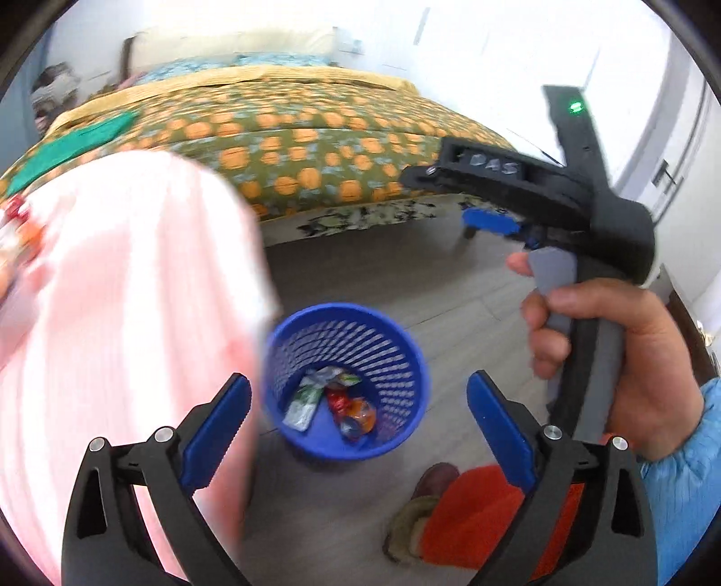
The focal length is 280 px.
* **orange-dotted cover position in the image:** [288, 138]
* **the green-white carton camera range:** 54.9 cm
